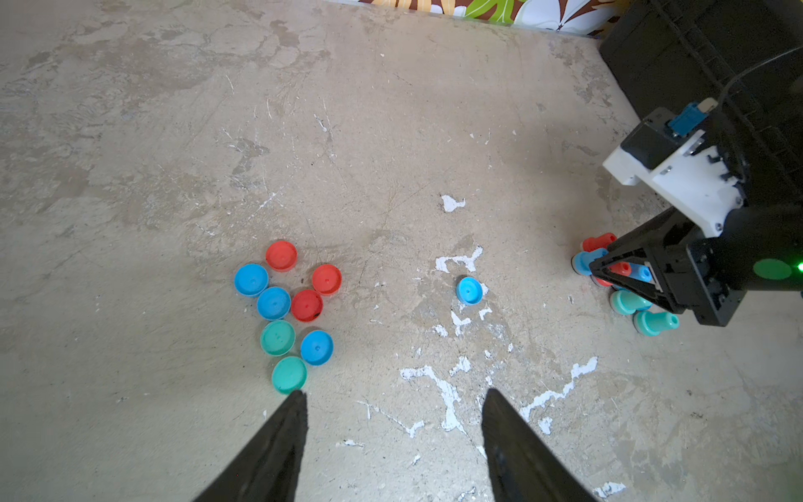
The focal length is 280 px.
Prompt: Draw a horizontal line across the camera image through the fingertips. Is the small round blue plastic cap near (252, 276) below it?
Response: No.

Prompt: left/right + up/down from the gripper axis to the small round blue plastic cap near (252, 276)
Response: Move the gripper 12.3 centimeters left and 4.1 centimeters down.

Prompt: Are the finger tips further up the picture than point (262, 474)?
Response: Yes.

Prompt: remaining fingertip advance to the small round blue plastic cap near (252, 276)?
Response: Around 14.0 centimeters to go.

